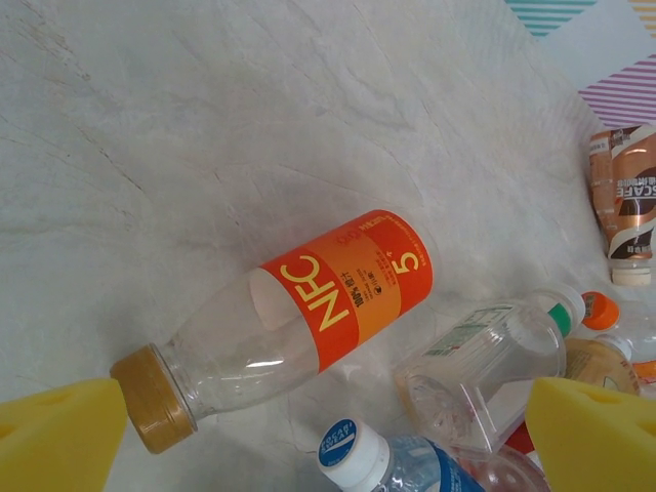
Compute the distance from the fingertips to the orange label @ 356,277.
About 3.5 inches straight-line.

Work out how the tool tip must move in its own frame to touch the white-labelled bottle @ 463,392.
Shift 3.0 inches right, 3.6 inches down and 3.6 inches forward.

